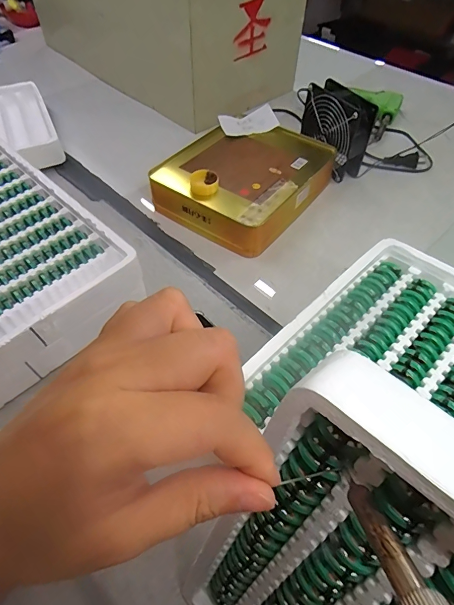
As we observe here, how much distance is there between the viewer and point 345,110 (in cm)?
57.1

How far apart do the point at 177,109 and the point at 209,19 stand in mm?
922

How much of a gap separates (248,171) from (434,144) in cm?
39.6

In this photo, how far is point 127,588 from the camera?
0.300m

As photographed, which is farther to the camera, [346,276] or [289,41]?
[289,41]

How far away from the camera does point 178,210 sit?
54.9 cm

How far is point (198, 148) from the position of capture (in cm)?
60.2

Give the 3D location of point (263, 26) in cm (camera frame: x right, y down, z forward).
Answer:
(6.7, -50.3, 69.5)

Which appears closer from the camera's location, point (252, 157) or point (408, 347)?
point (408, 347)

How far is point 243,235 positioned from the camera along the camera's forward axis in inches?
19.95

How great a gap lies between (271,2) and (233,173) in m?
0.368

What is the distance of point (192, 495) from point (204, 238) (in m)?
0.457

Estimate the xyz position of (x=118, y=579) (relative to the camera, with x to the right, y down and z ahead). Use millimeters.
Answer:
(-86, 219, 303)

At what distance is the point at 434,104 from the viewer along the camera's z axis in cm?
83.8

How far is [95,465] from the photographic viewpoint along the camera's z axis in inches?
3.89

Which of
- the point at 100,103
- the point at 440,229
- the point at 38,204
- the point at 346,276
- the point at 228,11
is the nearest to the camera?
the point at 346,276

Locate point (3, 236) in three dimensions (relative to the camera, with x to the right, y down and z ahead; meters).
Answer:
(-0.255, -0.076, 0.436)

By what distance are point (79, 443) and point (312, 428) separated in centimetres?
10.2

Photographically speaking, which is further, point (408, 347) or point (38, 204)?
point (38, 204)

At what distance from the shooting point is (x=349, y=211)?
599 mm

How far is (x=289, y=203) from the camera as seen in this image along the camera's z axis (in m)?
0.532

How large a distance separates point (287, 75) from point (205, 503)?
3.007 ft

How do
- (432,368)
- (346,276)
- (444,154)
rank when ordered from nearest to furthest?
(432,368) < (346,276) < (444,154)
